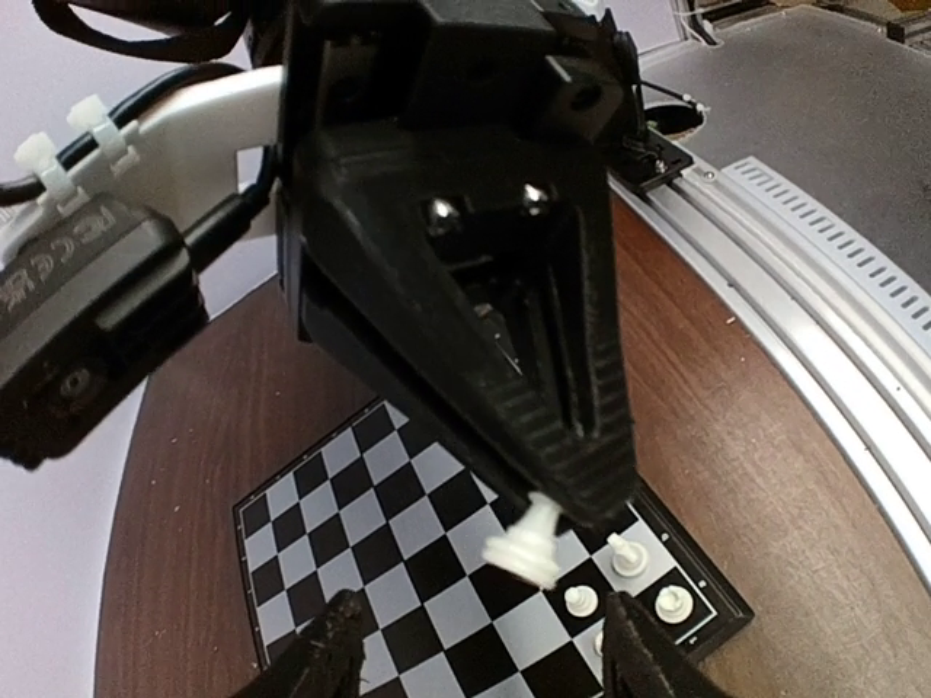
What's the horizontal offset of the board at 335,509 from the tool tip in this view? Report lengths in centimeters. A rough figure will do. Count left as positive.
11

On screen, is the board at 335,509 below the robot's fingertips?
no

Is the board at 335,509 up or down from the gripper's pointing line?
down

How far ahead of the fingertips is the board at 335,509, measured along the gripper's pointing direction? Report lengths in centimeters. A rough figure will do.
19

